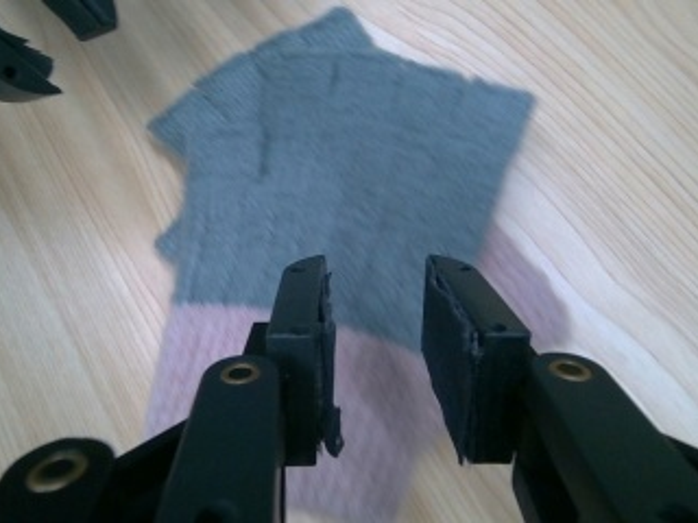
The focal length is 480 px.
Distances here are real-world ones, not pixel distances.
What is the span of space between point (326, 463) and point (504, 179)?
117 millimetres

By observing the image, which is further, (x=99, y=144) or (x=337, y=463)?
(x=99, y=144)

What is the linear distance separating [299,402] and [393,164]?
11.5cm

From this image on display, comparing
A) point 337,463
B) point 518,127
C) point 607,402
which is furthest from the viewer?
point 518,127

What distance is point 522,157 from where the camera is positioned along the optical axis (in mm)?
179

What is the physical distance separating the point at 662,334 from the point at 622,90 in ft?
0.307

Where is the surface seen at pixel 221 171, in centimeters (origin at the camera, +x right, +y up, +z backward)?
(-4.6, 3.3, -17.1)

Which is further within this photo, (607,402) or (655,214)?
(655,214)

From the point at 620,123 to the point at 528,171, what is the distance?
0.134ft

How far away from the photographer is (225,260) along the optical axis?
165 mm

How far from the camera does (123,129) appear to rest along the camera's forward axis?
187 millimetres

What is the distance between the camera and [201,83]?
18.3cm

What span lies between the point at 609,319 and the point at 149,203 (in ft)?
0.560

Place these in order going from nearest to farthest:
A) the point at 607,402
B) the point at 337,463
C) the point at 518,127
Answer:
the point at 607,402, the point at 337,463, the point at 518,127

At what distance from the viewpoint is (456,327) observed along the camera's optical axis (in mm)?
80

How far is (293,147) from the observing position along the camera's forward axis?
0.566ft

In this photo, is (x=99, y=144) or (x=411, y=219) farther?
(x=99, y=144)

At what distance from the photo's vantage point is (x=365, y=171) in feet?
0.554

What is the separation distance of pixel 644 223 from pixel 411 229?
84 millimetres

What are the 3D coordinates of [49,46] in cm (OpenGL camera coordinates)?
(-12.9, 9.2, -19.8)

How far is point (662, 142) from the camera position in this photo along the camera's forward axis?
179 millimetres

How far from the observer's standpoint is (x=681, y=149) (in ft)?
0.584

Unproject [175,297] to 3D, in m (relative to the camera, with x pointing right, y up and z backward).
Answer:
(-0.062, -0.013, -0.167)
